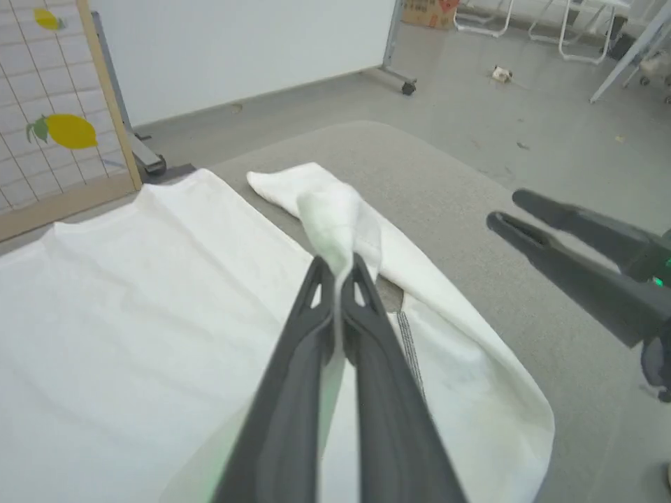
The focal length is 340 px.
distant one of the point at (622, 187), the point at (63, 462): the point at (622, 187)
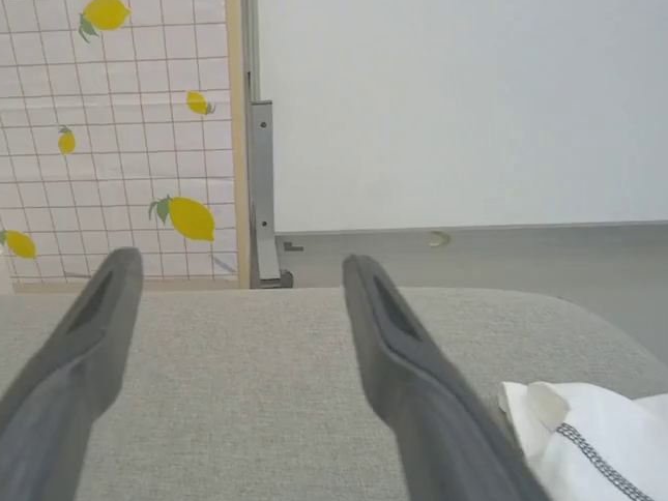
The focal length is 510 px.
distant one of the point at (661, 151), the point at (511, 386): the point at (661, 151)
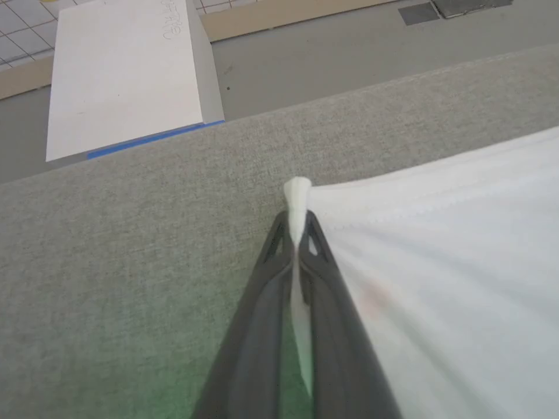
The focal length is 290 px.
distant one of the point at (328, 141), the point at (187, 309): the point at (328, 141)
